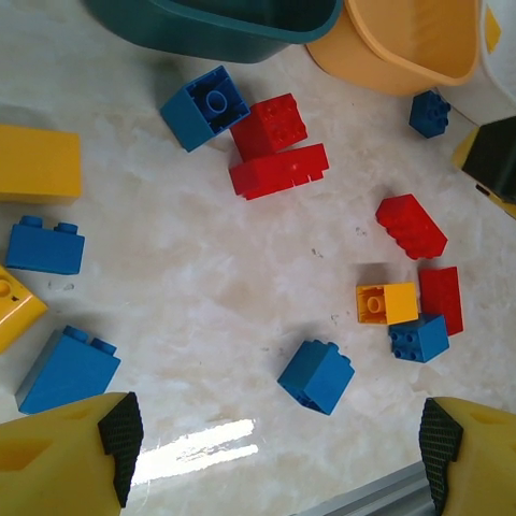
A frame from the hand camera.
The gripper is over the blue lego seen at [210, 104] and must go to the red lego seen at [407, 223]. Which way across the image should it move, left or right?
right

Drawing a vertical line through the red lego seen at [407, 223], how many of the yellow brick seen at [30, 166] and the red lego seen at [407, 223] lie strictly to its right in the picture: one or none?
none

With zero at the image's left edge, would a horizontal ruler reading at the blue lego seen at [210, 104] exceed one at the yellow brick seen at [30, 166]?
yes

